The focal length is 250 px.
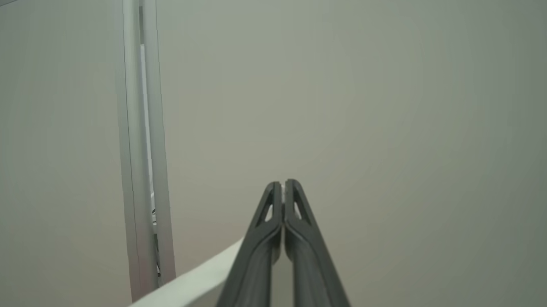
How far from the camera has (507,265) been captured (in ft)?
0.996

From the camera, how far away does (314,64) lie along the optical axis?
1.200 ft

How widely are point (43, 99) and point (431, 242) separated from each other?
0.662 meters

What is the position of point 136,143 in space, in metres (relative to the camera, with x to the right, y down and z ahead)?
(-0.223, -0.016, 0.411)

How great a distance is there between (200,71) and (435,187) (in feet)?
1.253

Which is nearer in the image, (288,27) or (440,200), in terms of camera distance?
(440,200)

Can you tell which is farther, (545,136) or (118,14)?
(118,14)

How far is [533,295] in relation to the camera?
0.967 feet

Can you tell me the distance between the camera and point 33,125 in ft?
1.440

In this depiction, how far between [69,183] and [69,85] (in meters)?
0.172

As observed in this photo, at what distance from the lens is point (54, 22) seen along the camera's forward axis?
1.475 ft

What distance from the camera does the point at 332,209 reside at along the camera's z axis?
1.143 ft

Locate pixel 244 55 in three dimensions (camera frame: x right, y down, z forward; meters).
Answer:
(-0.045, -0.152, 0.385)

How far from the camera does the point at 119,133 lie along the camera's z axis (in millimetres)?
413

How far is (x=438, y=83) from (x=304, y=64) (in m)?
0.188

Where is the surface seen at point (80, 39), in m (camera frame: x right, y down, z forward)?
(-0.344, -0.203, 0.437)

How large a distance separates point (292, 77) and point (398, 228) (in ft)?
0.847

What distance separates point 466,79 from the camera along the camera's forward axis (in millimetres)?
327

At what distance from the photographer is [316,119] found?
361mm

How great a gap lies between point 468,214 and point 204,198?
0.364m

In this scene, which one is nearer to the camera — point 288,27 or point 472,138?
point 472,138
